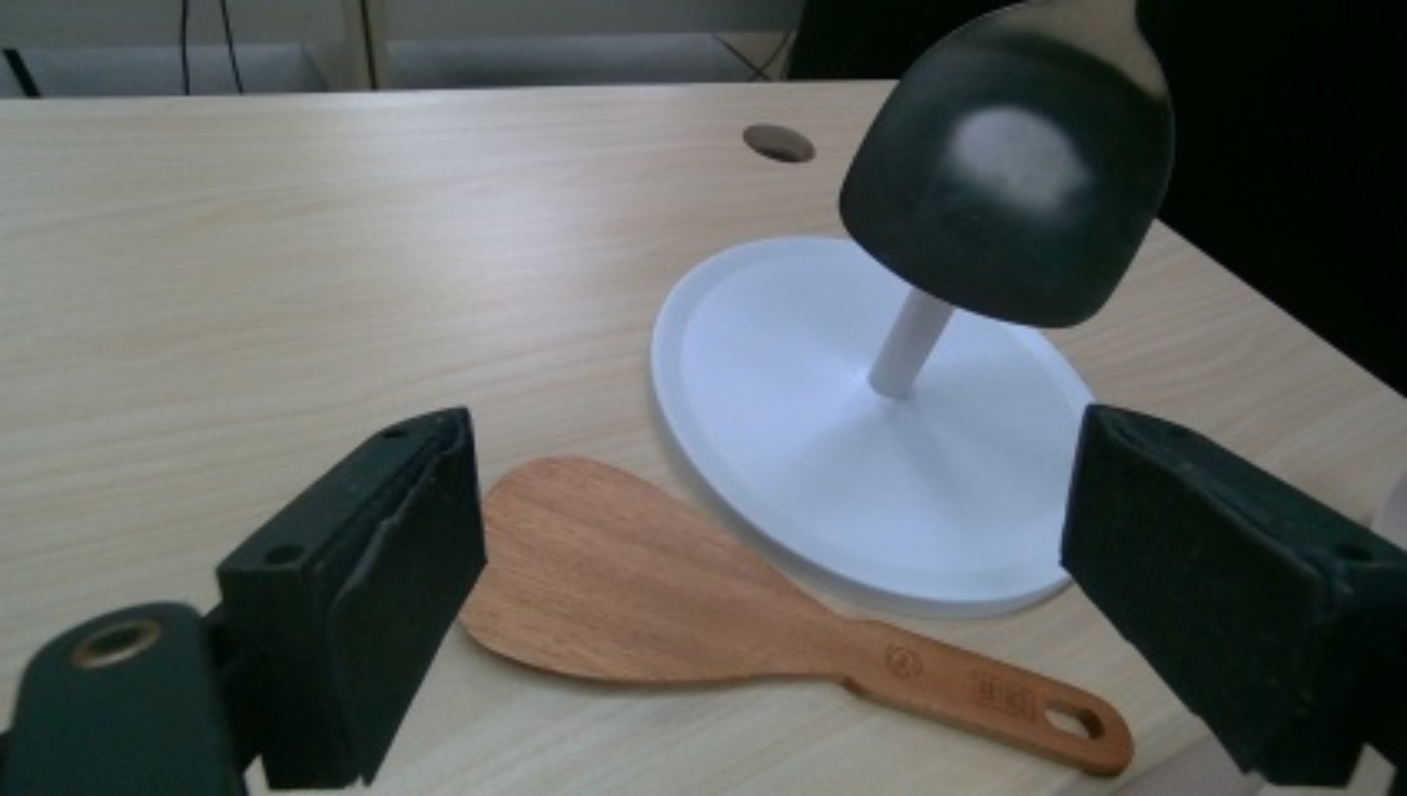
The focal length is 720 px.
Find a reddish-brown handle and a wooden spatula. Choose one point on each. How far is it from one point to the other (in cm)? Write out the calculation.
Reddish-brown handle: pixel (907, 671), depth ≈ 22.2 cm
Wooden spatula: pixel (622, 595), depth ≈ 22.3 cm
Offset across the image ≈ 9.2 cm
Depth offset = 22.3 - 22.2 = 0.1 cm
Total distance = √(offset across the image² + depth offset²) = √(9.2² + 0.1²) = 9.2 cm
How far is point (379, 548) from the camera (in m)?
0.07
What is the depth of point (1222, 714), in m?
0.07
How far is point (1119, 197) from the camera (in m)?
0.19
